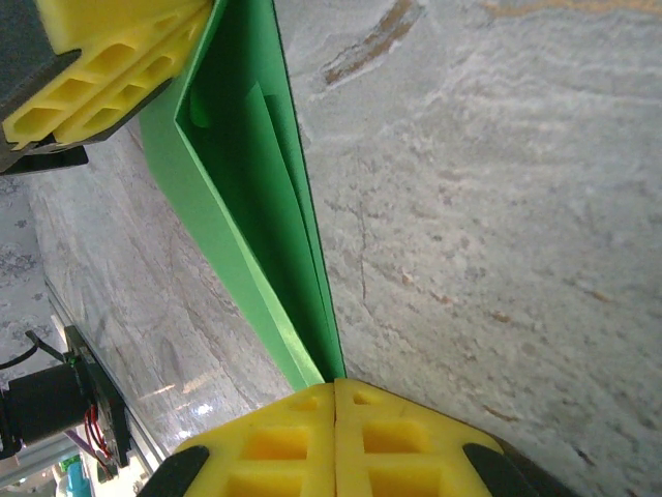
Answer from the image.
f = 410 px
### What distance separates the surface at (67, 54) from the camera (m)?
It's roughly 0.078 m from the lens.

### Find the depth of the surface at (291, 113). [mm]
Maybe 89 mm.

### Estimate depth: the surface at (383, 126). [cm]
I'd say 7.2 cm.

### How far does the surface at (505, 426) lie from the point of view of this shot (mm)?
Depth: 66 mm.

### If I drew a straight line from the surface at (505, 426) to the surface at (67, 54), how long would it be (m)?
About 0.105 m.

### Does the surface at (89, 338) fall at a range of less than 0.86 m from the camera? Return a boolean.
true

